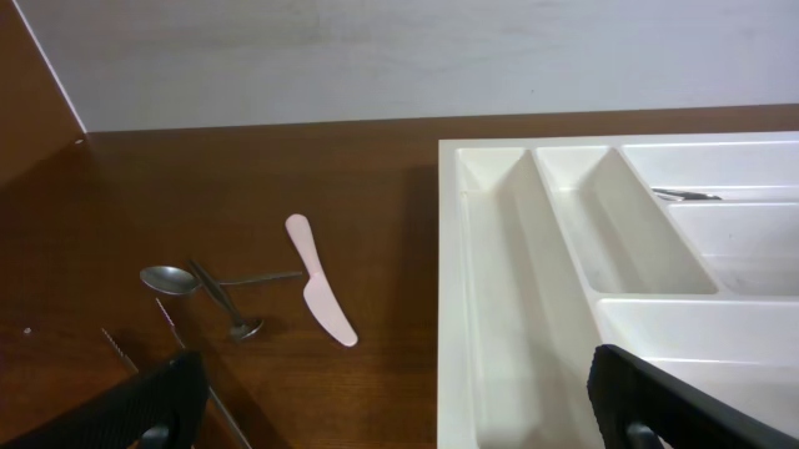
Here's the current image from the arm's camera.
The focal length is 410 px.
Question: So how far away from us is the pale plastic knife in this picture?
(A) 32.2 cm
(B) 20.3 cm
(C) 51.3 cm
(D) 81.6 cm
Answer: A

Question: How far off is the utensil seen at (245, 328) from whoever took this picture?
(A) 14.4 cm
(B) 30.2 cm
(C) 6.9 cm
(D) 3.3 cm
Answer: B

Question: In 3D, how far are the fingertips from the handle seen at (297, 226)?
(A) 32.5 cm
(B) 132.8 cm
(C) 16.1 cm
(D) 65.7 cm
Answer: A

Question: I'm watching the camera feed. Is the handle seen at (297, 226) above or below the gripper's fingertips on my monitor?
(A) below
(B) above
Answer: B

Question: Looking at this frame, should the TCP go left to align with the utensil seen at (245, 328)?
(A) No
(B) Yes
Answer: B

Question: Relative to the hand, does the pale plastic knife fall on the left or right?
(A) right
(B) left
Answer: B

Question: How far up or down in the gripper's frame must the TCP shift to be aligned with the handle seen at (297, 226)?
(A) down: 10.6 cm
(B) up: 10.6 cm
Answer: A

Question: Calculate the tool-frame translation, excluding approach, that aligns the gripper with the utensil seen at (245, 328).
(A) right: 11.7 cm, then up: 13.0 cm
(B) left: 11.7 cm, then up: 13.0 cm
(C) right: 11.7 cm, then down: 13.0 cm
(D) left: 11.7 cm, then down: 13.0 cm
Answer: D

